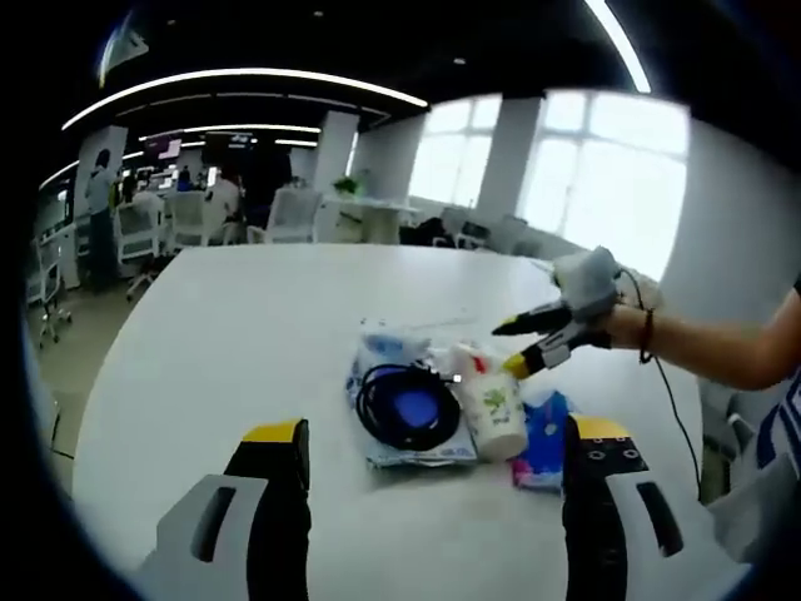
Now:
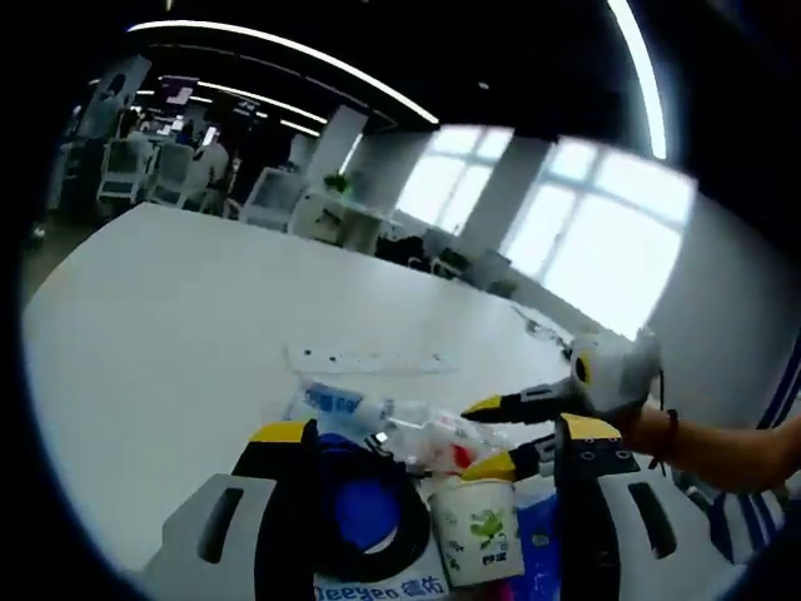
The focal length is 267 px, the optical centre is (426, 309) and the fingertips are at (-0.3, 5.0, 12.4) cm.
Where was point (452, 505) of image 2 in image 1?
[471, 390]
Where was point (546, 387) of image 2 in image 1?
[547, 304]
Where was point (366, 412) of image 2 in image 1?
[410, 348]
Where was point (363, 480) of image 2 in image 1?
[411, 390]
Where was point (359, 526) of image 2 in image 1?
[410, 417]
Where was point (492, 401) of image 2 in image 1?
[511, 319]
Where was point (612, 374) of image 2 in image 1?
[576, 279]
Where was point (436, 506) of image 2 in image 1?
[462, 396]
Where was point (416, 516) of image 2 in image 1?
[450, 409]
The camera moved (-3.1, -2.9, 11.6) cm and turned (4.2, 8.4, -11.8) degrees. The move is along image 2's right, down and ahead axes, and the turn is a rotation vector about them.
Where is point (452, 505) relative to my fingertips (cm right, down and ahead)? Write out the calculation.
Match in image 1: (471, 390)
Lens distortion: too large to triangulate
Estimated depth: about 15.4 cm
Right of the camera: about 1.8 cm
Down from the camera: about 14.1 cm
Offset = (right, down, depth) - fingertips = (1.8, 14.1, 15.4) - (-0.3, 5.0, 12.4) = (2.1, 9.1, 3.0) cm
If I closed now, would that point be between the fingertips? no
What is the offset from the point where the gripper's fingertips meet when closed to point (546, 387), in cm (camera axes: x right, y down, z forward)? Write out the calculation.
Match in image 1: (547, 304)
Lens distortion: too large to triangulate
Estimated depth: about 25.8 cm
Right of the camera: about 12.8 cm
Down from the camera: about 8.4 cm
Offset = (right, down, depth) - fingertips = (12.8, 8.4, 25.8) - (-0.3, 5.0, 12.4) = (13.1, 3.4, 13.4) cm
If I closed now, would that point be between the fingertips? no
